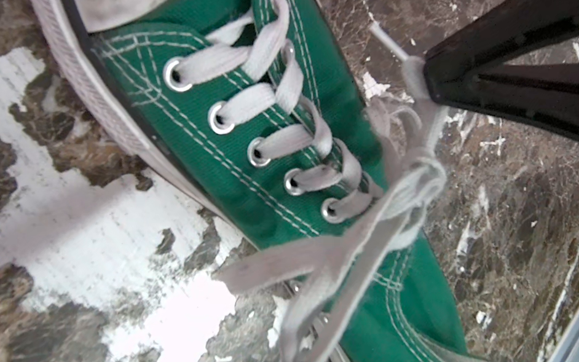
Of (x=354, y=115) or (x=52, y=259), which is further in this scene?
(x=354, y=115)

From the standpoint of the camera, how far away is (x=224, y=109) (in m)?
0.128

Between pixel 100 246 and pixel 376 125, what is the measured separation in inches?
4.49

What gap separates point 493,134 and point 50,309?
0.253 m

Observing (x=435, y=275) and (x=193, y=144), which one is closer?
(x=193, y=144)

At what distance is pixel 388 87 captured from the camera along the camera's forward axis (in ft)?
0.705

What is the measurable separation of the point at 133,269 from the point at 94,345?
0.028 metres

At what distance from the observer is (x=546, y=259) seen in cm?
30.5

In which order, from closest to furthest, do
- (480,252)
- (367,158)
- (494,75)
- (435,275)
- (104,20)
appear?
(104,20)
(494,75)
(367,158)
(435,275)
(480,252)

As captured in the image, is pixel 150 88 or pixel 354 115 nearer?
pixel 150 88

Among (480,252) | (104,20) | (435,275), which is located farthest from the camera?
(480,252)

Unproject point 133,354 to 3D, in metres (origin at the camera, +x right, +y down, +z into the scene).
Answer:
(-0.059, 0.061, 0.160)

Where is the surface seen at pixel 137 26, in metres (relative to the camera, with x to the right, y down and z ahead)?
(-0.042, -0.041, 0.112)

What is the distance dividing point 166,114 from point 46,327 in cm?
8.4

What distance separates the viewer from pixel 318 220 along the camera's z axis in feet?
0.494

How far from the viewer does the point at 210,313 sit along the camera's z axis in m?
0.175

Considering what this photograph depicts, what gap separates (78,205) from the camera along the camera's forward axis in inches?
5.74

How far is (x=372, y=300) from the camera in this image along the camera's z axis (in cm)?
16.0

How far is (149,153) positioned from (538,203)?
0.273 metres

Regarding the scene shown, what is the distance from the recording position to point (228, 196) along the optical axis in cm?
13.4

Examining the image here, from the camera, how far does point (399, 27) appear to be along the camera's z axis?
0.215 m

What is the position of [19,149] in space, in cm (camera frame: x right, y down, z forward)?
(-8.9, -1.0, 13.5)

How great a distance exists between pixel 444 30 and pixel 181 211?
0.175 meters
